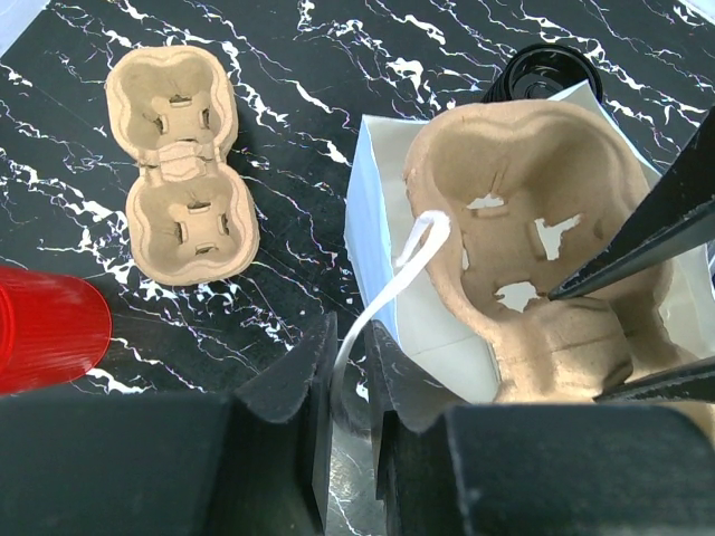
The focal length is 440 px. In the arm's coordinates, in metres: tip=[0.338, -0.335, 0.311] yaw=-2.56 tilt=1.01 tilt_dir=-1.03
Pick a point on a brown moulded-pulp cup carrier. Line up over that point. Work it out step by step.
Brown moulded-pulp cup carrier: pixel (170, 94)
Spot straight below the gripper: (337, 334)
Gap right in the picture: about -0.168 m
Gap up in the picture: about 0.229 m
Picture right, in the arm's axes = (cos(yaw), sin(yaw)) = (cos(-2.56), sin(-2.56)) = (-0.836, -0.549)
Picture up, in the arm's axes = (-sin(yaw), cos(yaw)) = (0.549, -0.836)
Move = gap right * picture right + gap up * picture up = -0.168 * (-0.836, -0.549) + 0.229 * (0.549, -0.836) = (0.266, -0.099) m
New position = tip + move = (0.338, -0.335) + (0.266, -0.099) = (0.604, -0.434) m
Distance to move = sqrt(0.266^2 + (-0.099)^2) = 0.284 m
Lined up to begin with (within 0.02 m)? 0.284 >= 0.02, so no
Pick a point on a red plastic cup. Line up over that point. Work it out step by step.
Red plastic cup: pixel (56, 318)
Spot straight below the gripper: (337, 334)
Gap right in the picture: about -0.228 m
Gap up in the picture: about 0.009 m
Picture right, in the arm's axes = (cos(yaw), sin(yaw)) = (cos(-2.56), sin(-2.56)) = (-0.836, -0.549)
Picture up, in the arm's axes = (-sin(yaw), cos(yaw)) = (0.549, -0.836)
Move = gap right * picture right + gap up * picture up = -0.228 * (-0.836, -0.549) + 0.009 * (0.549, -0.836) = (0.196, 0.118) m
New position = tip + move = (0.338, -0.335) + (0.196, 0.118) = (0.534, -0.217) m
Distance to move = sqrt(0.196^2 + 0.118^2) = 0.229 m
Lined up to begin with (within 0.02 m)? 0.229 >= 0.02, so no
